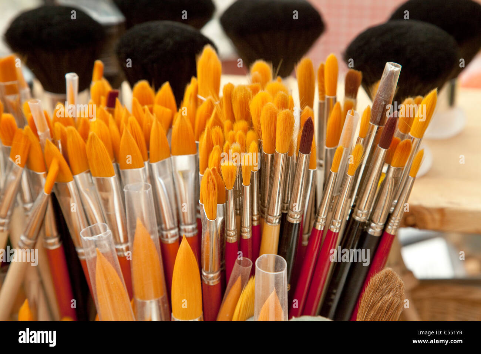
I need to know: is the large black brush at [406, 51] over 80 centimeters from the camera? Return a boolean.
False

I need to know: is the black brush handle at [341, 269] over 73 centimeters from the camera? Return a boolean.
False

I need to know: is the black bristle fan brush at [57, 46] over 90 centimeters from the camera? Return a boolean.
False

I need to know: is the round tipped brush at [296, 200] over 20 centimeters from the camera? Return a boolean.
True

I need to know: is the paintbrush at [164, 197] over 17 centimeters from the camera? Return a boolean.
True

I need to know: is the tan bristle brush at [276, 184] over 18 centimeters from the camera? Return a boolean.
True

